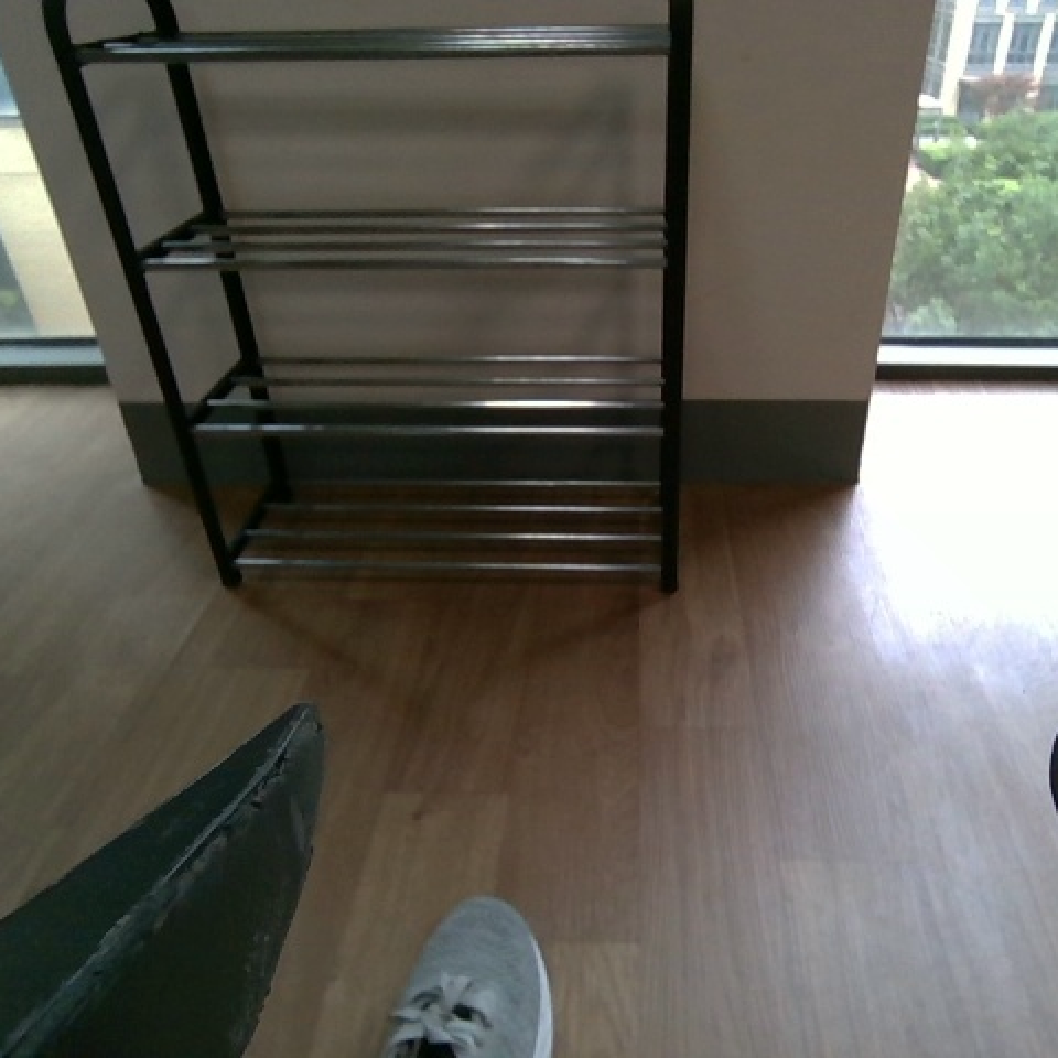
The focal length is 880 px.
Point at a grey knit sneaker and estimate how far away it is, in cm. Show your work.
Location: (477, 1001)
Opposite edges: (411, 977), (545, 977)
Size in pixels = 545 - 411 = 134 px
Real size: about 8.4 cm
Distance = focal length * real size / size in pixels = 880 * 8.4 / 134 = 55.2 cm
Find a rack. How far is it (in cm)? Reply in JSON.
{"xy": [565, 519], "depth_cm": 107.3}
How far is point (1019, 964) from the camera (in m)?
0.598
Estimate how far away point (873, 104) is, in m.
0.912
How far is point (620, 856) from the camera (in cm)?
66.6
